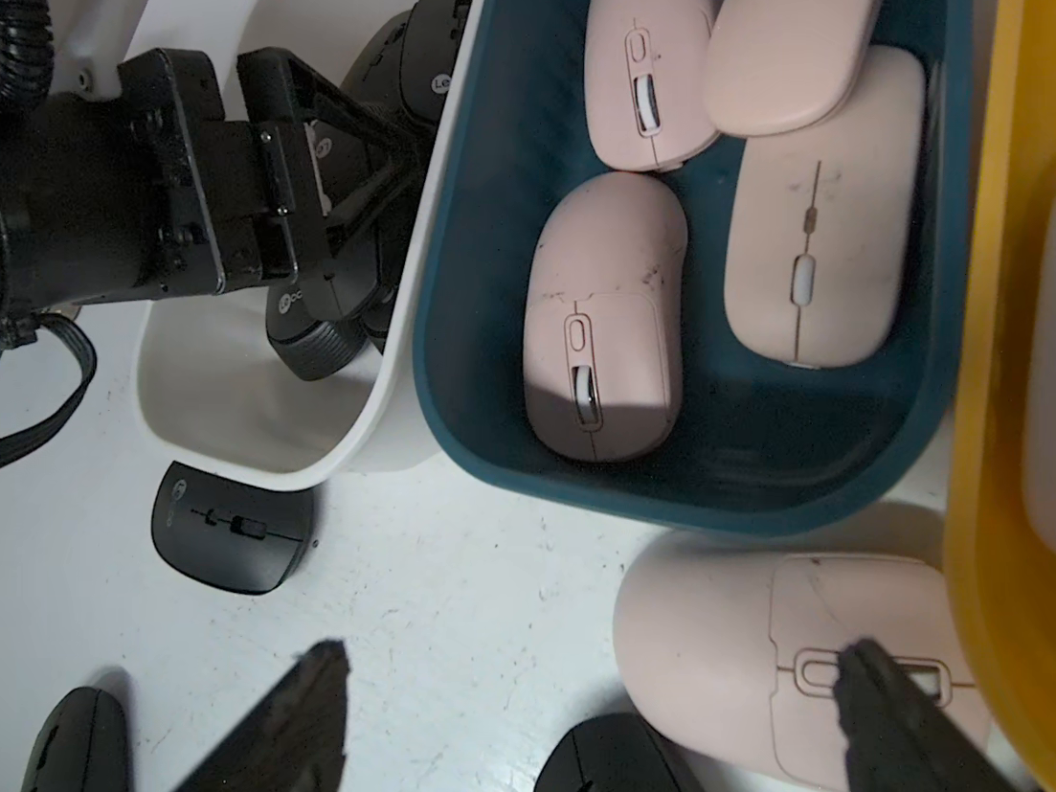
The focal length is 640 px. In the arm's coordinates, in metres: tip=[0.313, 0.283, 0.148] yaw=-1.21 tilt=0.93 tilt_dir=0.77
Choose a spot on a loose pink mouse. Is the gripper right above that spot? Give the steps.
Loose pink mouse: pixel (735, 652)
Going straight down, the gripper lands at: (760, 628)
Offset right in the picture ≈ -0.007 m
Offset up in the picture ≈ -0.006 m
Picture right, in the arm's axes = (cos(yaw), sin(yaw)) = (cos(-1.21), sin(-1.21)) = (0.353, -0.936)
Picture up, in the arm's axes = (-sin(yaw), cos(yaw)) = (0.936, 0.353)
Move = offset right × picture right + offset up × picture up = -0.007 × (0.353, -0.936) + (-0.006) × (0.936, 0.353) = (-0.008, 0.004) m
New position = tip + move = (0.313, 0.283) + (-0.008, 0.004) = (0.305, 0.287) m
Length of the move = √((-0.008)² + 0.004²) = 0.009 m
Lined up (within 0.02 m)? 0.009 < 0.02, so yes
